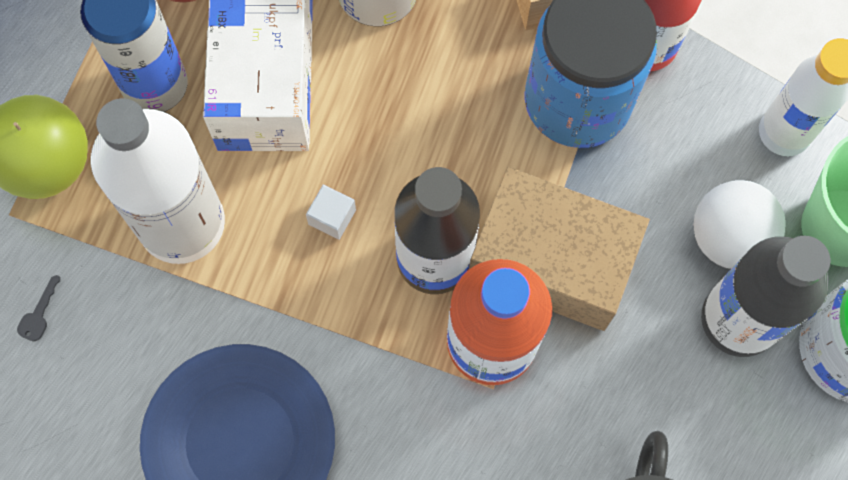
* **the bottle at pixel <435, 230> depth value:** 32.4 inches
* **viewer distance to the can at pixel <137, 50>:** 34.5 inches
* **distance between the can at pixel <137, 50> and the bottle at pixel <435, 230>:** 9.9 inches
